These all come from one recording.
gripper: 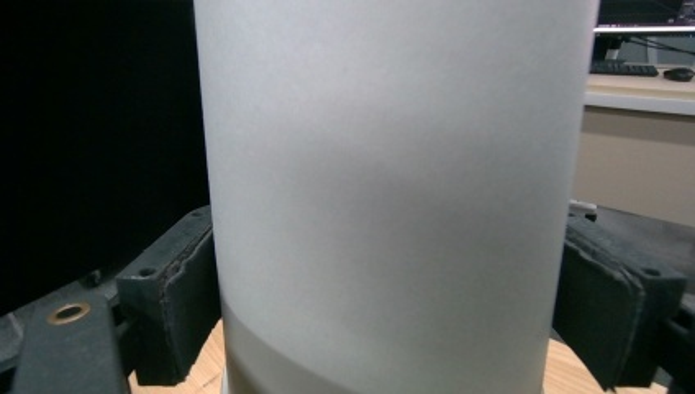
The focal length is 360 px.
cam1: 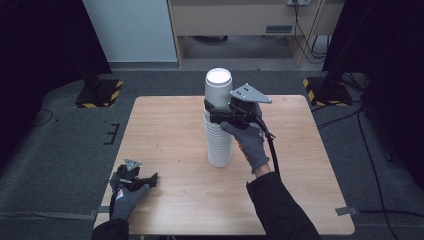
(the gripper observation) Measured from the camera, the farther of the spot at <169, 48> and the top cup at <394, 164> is the spot at <169, 48>.
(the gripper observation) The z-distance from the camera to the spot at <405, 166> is 5.1 cm.
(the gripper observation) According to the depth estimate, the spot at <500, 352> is 6.3 cm from the camera.
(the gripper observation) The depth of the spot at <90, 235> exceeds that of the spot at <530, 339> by 120.7 cm.
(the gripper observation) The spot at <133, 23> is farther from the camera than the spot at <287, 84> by 97.4 cm.
